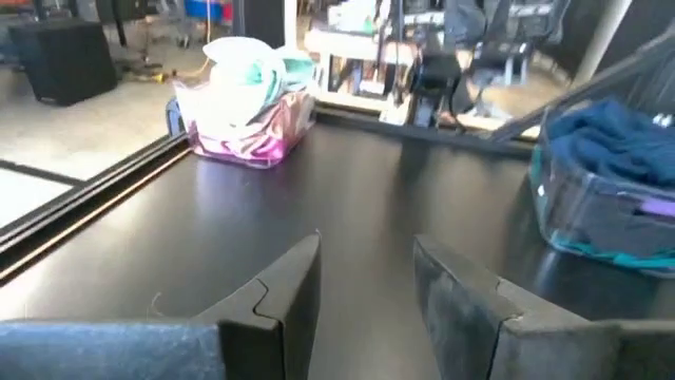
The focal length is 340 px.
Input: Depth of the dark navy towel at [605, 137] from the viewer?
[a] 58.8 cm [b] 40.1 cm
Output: [b]
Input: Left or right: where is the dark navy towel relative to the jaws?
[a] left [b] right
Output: [b]
